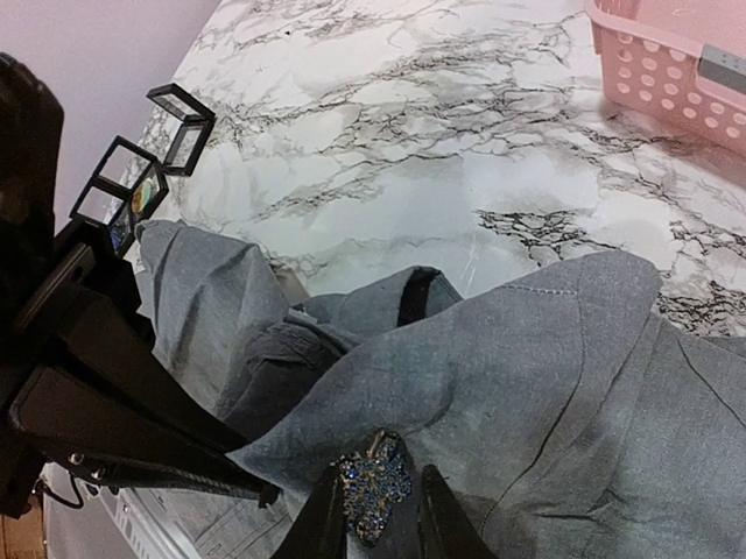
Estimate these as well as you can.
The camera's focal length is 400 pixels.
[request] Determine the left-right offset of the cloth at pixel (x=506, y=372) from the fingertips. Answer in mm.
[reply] 41 to the right
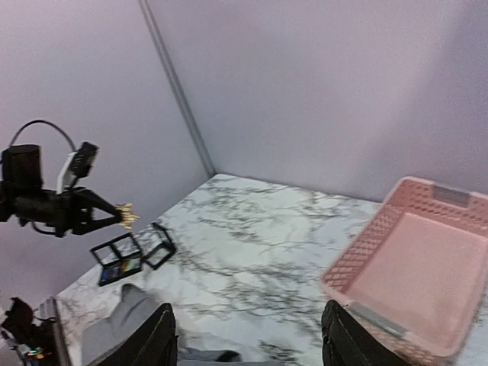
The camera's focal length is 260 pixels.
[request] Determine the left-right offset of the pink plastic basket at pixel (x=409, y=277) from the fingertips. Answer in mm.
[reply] 266 to the right
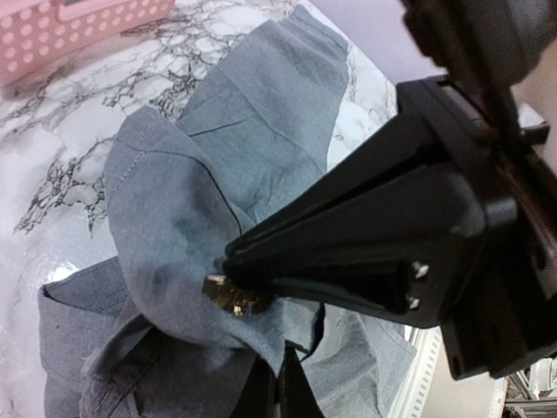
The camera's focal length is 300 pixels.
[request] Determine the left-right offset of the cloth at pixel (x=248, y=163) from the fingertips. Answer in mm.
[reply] 26 to the left
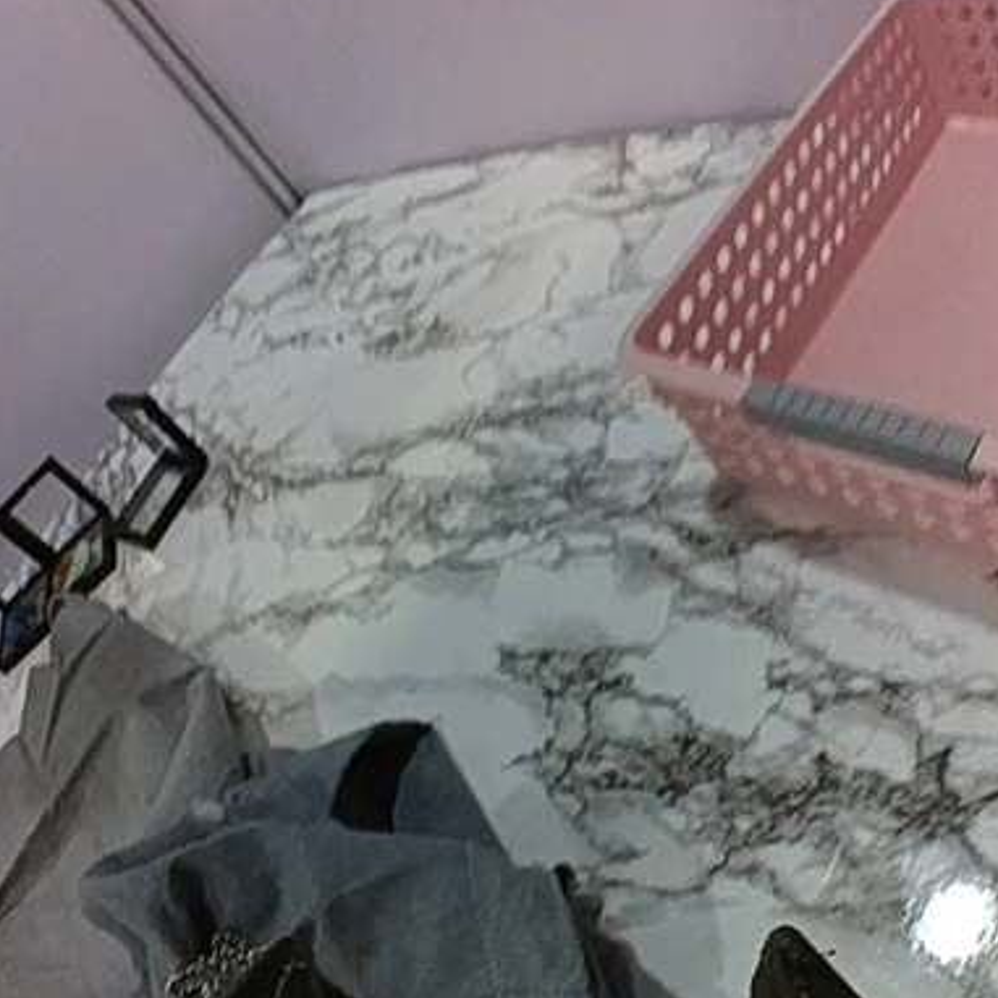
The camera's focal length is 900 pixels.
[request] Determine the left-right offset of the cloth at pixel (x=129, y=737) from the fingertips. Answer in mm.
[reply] 185 to the left
